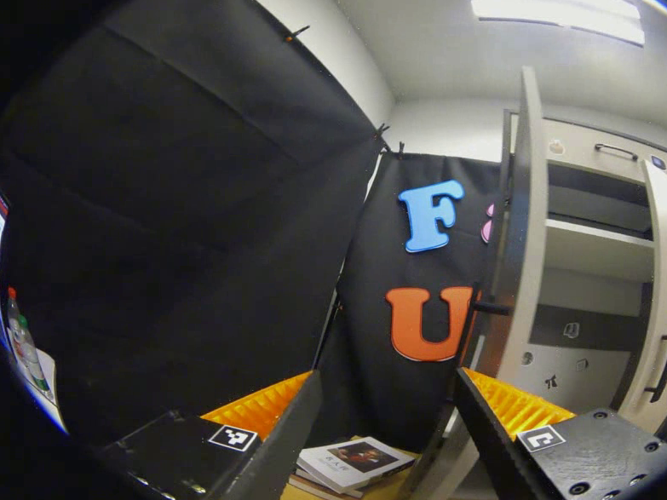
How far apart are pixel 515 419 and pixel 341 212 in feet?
3.28

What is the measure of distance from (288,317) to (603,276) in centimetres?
95.7

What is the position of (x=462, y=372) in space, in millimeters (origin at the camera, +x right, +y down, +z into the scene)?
(71, 81, 129)

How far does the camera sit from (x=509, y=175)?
0.40 meters

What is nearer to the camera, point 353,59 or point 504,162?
point 504,162

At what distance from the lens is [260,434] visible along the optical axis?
8.2cm

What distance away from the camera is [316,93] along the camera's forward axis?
0.81 metres

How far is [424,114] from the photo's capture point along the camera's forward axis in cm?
206.4

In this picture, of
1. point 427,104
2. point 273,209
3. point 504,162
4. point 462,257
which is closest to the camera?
point 504,162

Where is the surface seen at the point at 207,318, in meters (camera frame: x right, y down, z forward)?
(-0.342, 0.198, 0.650)

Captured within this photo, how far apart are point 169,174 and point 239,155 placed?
0.21 metres

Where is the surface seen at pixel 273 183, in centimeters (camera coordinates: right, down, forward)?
(-18.4, -22.2, 78.2)

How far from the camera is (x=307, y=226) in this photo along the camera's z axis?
2.957 ft

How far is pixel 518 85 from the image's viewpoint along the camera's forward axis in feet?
4.85

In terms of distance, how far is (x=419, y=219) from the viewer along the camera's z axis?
1063mm

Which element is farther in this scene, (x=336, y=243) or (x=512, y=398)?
(x=336, y=243)

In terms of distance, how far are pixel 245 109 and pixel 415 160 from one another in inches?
34.45

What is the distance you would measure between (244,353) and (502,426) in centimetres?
79.7

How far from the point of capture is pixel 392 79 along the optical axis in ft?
6.76

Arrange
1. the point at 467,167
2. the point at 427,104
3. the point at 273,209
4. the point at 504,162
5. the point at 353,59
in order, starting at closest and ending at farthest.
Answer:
the point at 504,162 → the point at 273,209 → the point at 467,167 → the point at 353,59 → the point at 427,104

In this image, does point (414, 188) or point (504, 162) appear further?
point (414, 188)

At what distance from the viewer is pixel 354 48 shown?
1.61 meters

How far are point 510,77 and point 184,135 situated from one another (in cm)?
235.2
